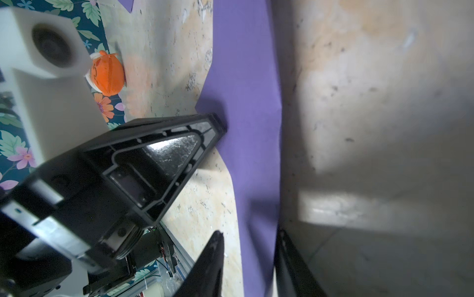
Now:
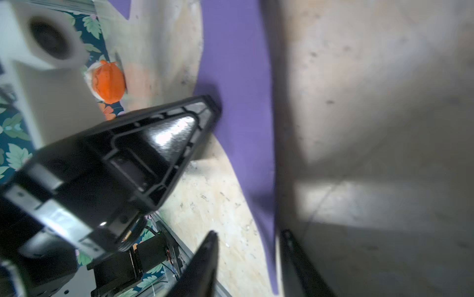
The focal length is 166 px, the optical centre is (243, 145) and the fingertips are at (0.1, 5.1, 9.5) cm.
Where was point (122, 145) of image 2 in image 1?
[122, 160]
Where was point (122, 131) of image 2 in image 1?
[123, 146]
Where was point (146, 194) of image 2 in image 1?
[145, 209]
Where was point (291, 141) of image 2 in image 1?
[303, 170]
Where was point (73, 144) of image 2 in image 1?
[73, 159]
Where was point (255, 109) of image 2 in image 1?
[266, 131]
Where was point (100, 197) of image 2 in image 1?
[99, 213]
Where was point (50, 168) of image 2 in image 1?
[51, 184]
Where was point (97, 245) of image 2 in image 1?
[94, 261]
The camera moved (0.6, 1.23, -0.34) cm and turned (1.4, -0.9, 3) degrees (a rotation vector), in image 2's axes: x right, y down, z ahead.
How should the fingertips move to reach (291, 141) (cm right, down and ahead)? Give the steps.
Match in image 1: (303, 170)
Lens distortion: small
Corrected for the turn = (303, 170) rotated by (-1.4, 0.9, -3) degrees = (308, 171)
Disparity in y = 171 - 141 = 30 px
Pixels from centre = 171 - 145 = 26 px
Depth = (focal length * move down - pixels from centre * move ahead) / disparity = (166 * 1.23 - 26 * (-0.34)) / 30 = (204.18 - (-8.84)) / 30 = 213.02 / 30 = 7.1 cm
Right of the camera = (x - centre x) * depth / focal length = (291 - 243) * 7.1 / 166 = 2.1 cm
Down from the camera = (y - centre y) * depth / focal length = (141 - 145) * 7.1 / 166 = -0.2 cm
Offset = (right, down, depth) - fingertips = (2.1, -0.2, 7.1) - (0.1, 5.1, 9.5) = (2.0, -5.3, -2.4) cm
If I closed now, would that point be between the fingertips? no
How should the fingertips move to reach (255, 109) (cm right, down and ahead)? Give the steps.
Match in image 1: (266, 131)
Lens distortion: small
Corrected for the turn = (266, 131) rotated by (-1.4, 0.9, -3) degrees = (268, 134)
Disparity in y = 134 - 109 = 25 px
Pixels from centre = 134 - 145 = -11 px
Depth = (focal length * move down - pixels from centre * move ahead) / disparity = (166 * 1.23 - (-11) * (-0.34)) / 25 = (204.18 - 3.74) / 25 = 200.44 / 25 = 8.0 cm
Right of the camera = (x - centre x) * depth / focal length = (255 - 243) * 8.0 / 166 = 0.6 cm
Down from the camera = (y - centre y) * depth / focal length = (109 - 145) * 8.0 / 166 = -1.7 cm
Offset = (right, down, depth) - fingertips = (0.6, -1.7, 8.0) - (0.1, 5.1, 9.5) = (0.5, -6.8, -1.5) cm
If I closed now, would that point be between the fingertips? no
